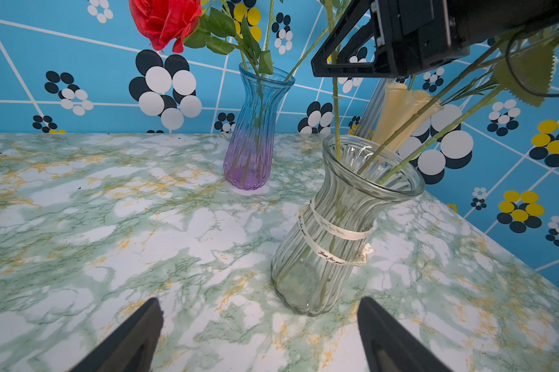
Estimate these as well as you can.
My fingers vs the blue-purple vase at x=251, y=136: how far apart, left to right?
0.7 cm to the left
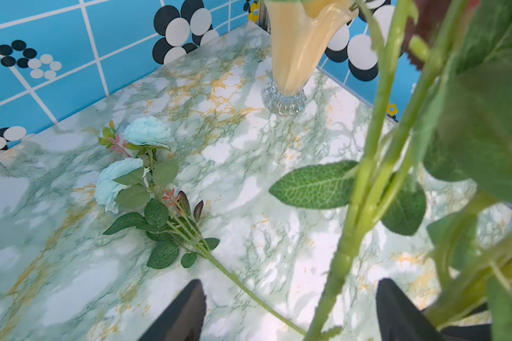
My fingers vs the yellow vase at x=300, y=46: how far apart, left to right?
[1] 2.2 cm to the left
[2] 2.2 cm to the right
[2]
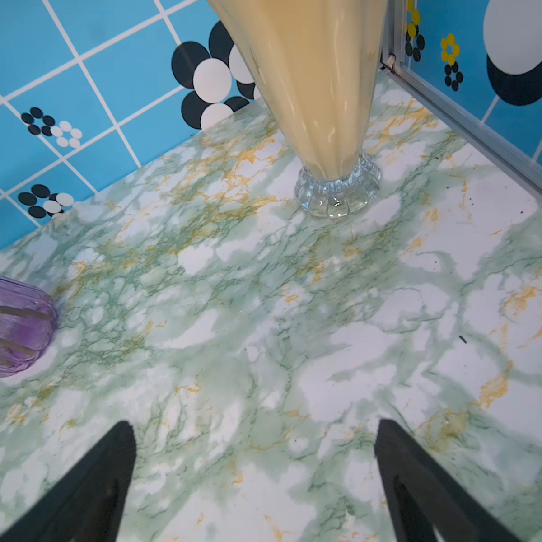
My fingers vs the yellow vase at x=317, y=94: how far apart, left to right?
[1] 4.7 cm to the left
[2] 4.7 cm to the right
[2]
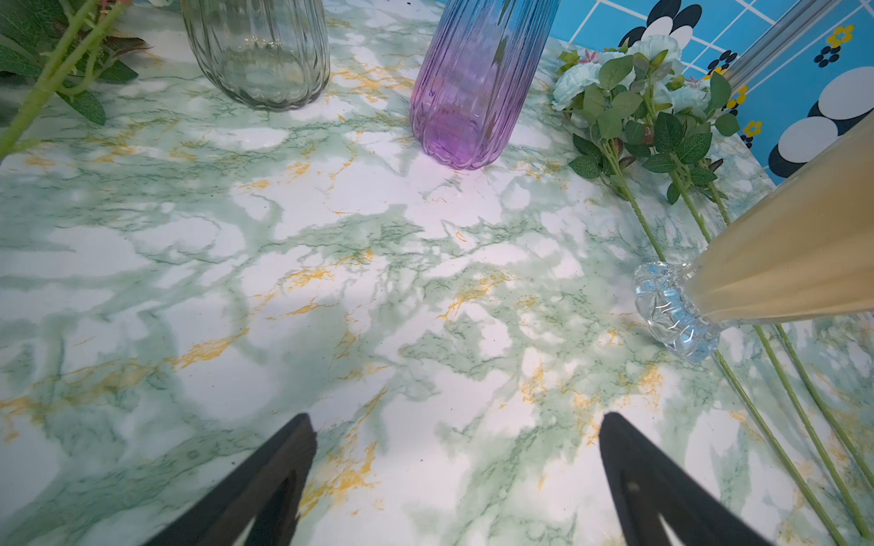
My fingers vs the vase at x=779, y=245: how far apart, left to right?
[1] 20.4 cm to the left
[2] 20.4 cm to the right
[2]
